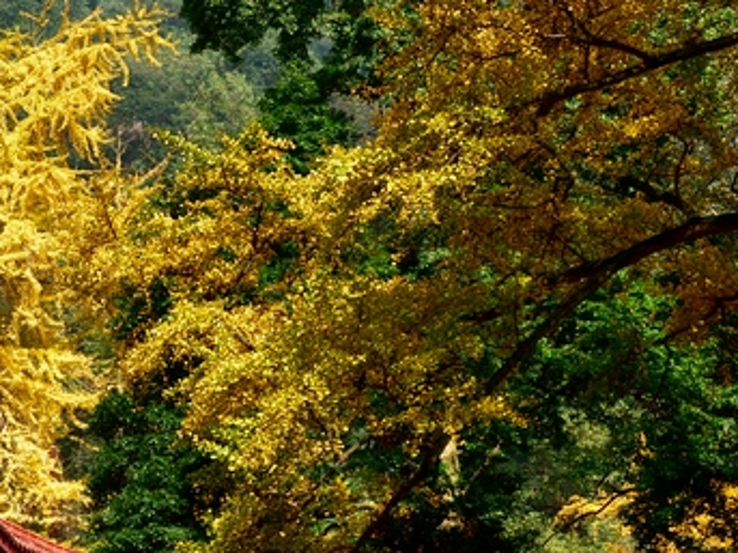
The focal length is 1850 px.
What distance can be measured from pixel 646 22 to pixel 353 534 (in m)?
5.58

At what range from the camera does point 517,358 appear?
1482 centimetres

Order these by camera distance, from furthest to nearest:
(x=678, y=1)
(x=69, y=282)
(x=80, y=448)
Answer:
(x=80, y=448)
(x=69, y=282)
(x=678, y=1)

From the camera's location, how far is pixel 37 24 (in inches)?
1385

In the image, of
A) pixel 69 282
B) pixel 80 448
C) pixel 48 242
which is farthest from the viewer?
pixel 80 448

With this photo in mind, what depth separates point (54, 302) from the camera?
29.2 m

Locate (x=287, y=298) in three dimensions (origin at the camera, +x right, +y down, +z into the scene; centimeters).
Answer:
(-81, 21, 1836)

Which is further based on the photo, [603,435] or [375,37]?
[603,435]

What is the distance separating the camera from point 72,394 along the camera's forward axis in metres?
28.9

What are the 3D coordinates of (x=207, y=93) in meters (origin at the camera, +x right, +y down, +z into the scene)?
(-5.36, -6.05, 61.60)

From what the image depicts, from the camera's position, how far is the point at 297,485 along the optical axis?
52.0 feet

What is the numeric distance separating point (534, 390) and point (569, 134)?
16.9 ft

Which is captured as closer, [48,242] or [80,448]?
[48,242]

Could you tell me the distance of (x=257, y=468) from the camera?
15415 mm

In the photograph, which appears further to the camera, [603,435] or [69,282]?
[603,435]

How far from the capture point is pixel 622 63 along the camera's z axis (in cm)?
1497

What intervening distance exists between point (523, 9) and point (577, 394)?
23.1 feet

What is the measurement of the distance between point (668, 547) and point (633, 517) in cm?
128

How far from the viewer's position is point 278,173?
20.0m

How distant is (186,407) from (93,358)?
10158 mm

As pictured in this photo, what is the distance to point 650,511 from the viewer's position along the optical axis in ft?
61.5

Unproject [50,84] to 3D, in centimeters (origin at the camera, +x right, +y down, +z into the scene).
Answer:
(-555, -333, 3222)

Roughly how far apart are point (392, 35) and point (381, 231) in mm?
3042
